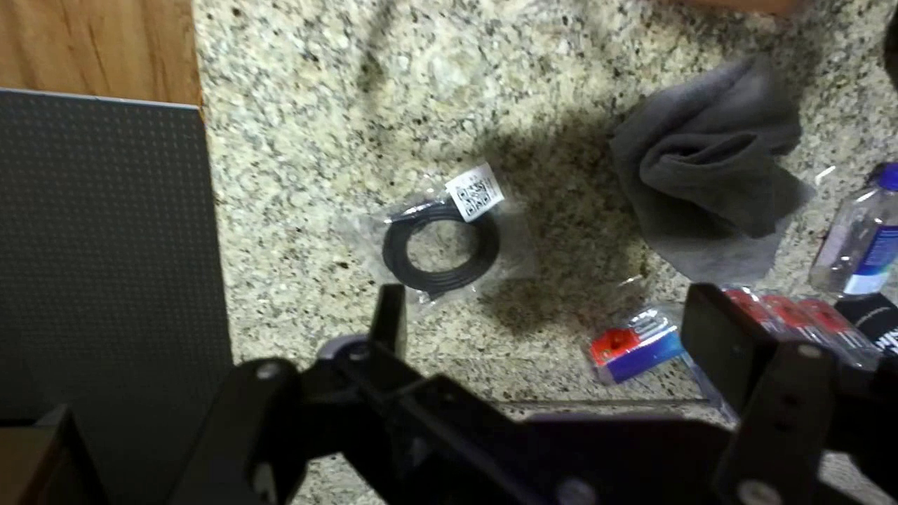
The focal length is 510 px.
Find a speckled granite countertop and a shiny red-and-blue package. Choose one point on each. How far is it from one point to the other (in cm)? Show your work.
Speckled granite countertop: pixel (302, 126), depth ≈ 48.9 cm
Shiny red-and-blue package: pixel (638, 351), depth ≈ 68.6 cm
Gap in the image plane ≈ 46.5 cm
Depth gap = 68.6 - 48.9 = 19.7 cm
Total distance = sqrt(gap in the image plane^2 + depth gap^2) = sqrt(46.5^2 + 19.7^2) = 50.5 cm
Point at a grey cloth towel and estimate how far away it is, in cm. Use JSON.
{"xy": [708, 176], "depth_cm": 44.6}
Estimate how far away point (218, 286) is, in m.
1.660
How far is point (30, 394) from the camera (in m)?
1.815
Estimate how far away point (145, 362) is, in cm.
180.1
